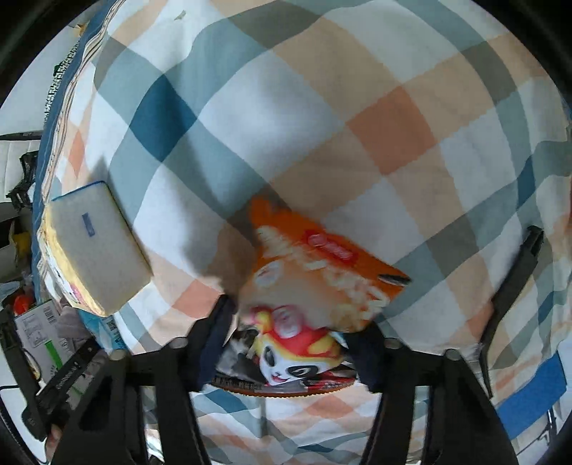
> Give me the range from the camera to the orange snack bag @ 315,279. (in cm) Tell me briefly.
From the lens, the orange snack bag @ 315,279 is about 8.5 cm away.
> Find out if pixel 187,71 is farther than 4 cm from the camera
yes
> What is the distance between the camera and pixel 465,303 (cm)? Tell me briefly.
Seen from the camera, pixel 465,303 lies at a depth of 10.8 cm.
